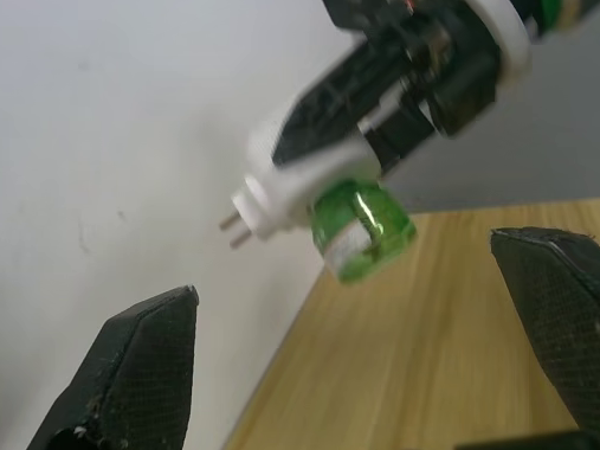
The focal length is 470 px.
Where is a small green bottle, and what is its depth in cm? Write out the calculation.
Pixel: (361, 226)
Edge pixels: (331, 189), (384, 264)
Apparent size = √((384 − 331)² + (264 − 189)²) = 92 px
Physical size ≈ 3.9 cm
Depth = focal length × physical size ÷ apparent size = 470 × 3.9 ÷ 92 = 19.9 cm
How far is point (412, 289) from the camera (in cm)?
43.7
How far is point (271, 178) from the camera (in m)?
0.197
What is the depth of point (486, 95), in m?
0.201
